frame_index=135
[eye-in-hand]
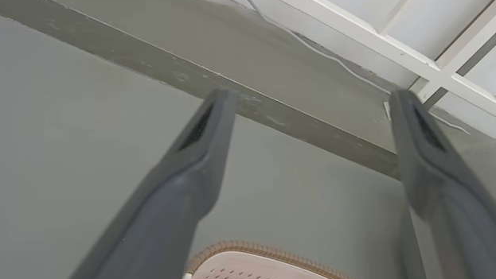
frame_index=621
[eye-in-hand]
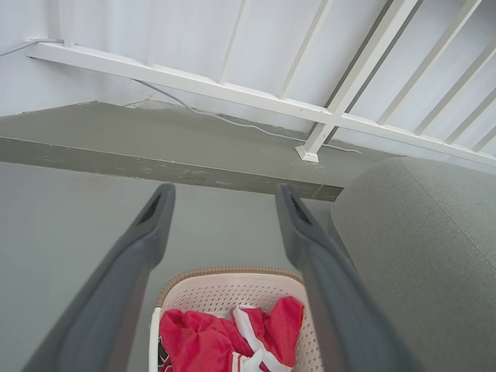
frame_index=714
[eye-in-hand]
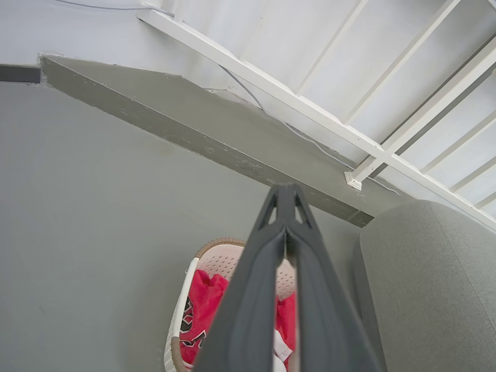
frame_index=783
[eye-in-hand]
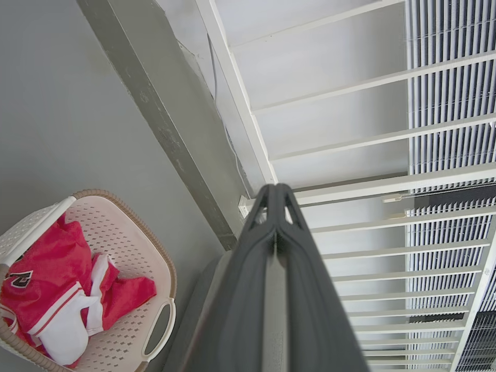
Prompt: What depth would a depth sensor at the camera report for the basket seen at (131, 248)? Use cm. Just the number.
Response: 50.7

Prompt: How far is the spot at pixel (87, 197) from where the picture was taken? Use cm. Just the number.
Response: 39.9

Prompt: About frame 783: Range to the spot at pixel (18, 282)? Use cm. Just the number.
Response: 35.1

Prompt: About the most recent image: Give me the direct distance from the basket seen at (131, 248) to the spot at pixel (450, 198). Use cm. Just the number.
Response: 110.5

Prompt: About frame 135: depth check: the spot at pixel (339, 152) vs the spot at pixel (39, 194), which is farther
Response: spot at pixel (339, 152)

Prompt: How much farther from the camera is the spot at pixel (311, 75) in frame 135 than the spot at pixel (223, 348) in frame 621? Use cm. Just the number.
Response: 54.8

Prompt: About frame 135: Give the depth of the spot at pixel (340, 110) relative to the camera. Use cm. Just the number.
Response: 89.5

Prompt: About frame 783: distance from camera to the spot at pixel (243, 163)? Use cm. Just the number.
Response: 115.2

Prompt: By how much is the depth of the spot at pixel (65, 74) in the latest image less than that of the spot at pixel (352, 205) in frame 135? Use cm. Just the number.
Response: 29.3

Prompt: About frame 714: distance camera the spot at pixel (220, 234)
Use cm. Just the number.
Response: 63.1

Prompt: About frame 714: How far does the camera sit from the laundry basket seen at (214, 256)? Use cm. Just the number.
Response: 46.9

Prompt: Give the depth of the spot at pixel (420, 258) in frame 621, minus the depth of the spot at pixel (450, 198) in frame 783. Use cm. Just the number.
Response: -45.8

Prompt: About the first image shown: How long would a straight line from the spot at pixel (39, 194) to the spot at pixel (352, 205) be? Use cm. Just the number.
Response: 55.5

